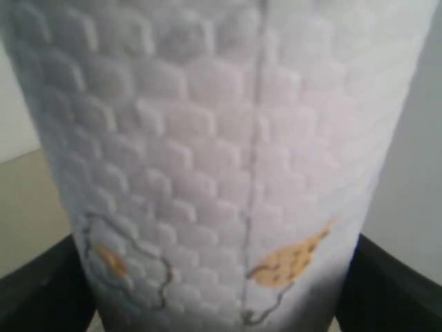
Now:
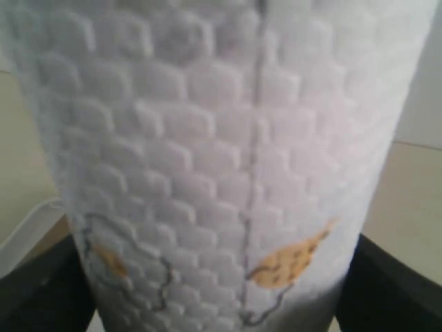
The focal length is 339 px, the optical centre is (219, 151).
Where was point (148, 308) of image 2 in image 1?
moved
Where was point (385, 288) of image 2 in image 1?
on the gripper
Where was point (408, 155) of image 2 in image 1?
out of view
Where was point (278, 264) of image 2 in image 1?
moved
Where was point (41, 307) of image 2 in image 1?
on the gripper
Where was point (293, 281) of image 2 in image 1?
moved
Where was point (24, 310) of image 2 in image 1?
on the gripper
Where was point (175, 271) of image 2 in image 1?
moved
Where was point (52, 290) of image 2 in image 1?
on the gripper
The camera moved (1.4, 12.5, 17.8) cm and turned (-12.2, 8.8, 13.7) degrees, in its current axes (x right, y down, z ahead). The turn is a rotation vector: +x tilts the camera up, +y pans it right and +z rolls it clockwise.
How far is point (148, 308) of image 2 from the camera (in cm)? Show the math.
Match in image 1: it moved, so can't triangulate
Estimated depth ≈ 7.0 cm
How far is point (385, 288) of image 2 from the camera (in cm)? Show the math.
Match in image 1: it moves with the camera, so can't triangulate
Estimated depth ≈ 8.1 cm
